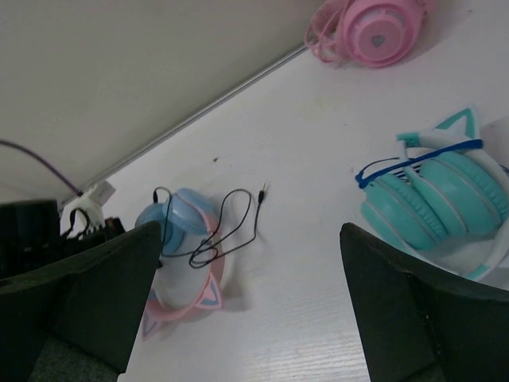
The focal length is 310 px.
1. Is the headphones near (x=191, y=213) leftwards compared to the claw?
yes
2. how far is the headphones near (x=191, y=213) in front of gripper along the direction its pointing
about 20.6 centimetres
